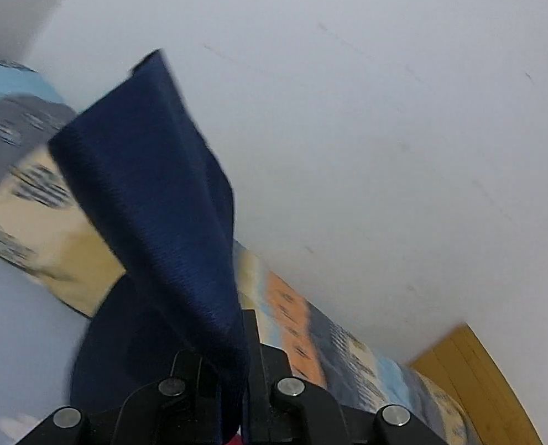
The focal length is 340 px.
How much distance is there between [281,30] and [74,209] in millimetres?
669

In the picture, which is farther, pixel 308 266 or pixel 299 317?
pixel 308 266

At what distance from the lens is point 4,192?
0.389 m

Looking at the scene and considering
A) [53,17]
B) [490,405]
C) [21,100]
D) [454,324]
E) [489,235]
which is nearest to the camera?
[21,100]

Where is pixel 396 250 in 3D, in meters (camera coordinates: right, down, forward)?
(0.417, 0.091, 1.102)

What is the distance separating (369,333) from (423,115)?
82.5 centimetres

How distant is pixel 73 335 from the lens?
1.426ft

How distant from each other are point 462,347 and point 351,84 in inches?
43.85

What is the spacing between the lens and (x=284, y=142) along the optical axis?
91.6 cm

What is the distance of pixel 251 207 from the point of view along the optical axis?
98.5cm

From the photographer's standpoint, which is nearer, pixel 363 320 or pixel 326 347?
pixel 326 347

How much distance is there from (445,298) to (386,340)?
294 millimetres

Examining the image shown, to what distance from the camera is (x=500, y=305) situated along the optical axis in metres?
1.290

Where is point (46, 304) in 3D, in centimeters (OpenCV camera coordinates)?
(-35.1, 12.8, 43.1)

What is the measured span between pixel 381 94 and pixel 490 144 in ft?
1.510

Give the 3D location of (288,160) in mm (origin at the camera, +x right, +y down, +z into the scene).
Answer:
(42, -174, 938)

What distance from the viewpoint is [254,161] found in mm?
929

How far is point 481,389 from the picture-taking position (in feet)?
3.287

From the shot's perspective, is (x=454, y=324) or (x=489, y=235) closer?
(x=489, y=235)

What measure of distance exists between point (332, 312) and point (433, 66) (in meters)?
0.888

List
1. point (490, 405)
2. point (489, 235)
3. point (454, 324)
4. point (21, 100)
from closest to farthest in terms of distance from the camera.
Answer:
point (21, 100) → point (490, 405) → point (489, 235) → point (454, 324)

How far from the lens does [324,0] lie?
75.6cm

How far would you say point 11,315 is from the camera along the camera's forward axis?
0.362 meters
